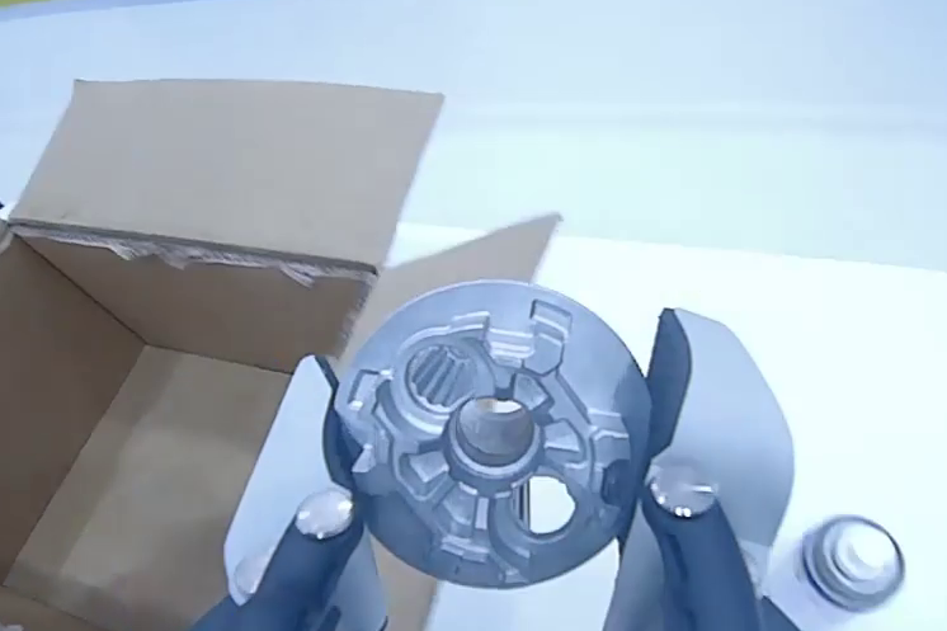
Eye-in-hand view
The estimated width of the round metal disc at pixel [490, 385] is 51 millimeters.
